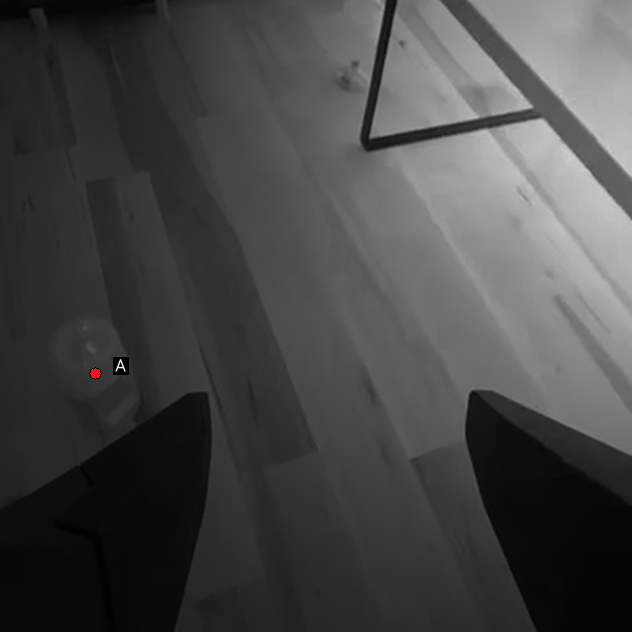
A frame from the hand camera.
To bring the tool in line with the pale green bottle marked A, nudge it left.
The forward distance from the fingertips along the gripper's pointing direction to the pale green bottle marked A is 13.3 centimeters.
